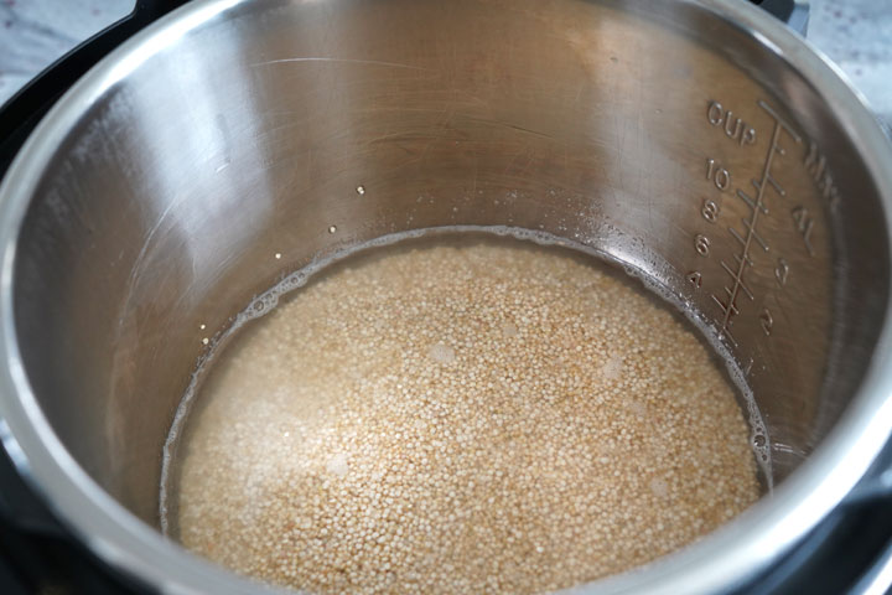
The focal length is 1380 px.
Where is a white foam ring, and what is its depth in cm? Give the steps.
Pixel: (501, 231)
Edge pixels: (208, 345), (704, 320)
Span in pixels = √((704 - 208)² + (345 - 320)²) = 497 px
Actual span ≈ 17.2 cm
Depth = focal length × actual span / span in pixels = 1380 × 17.2 / 497 = 47.8 cm
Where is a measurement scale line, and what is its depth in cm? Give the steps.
Pixel: (753, 215)
Edge pixels: (726, 331), (773, 110)
Span in pixels = √((773 - 726)² + (331 - 110)²) = 226 px
Actual span ≈ 7.2 cm
Depth = focal length × actual span / span in pixels = 1380 × 7.2 / 226 = 44.0 cm
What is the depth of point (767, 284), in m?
0.43
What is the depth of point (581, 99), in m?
0.46
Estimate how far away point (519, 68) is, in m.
0.45
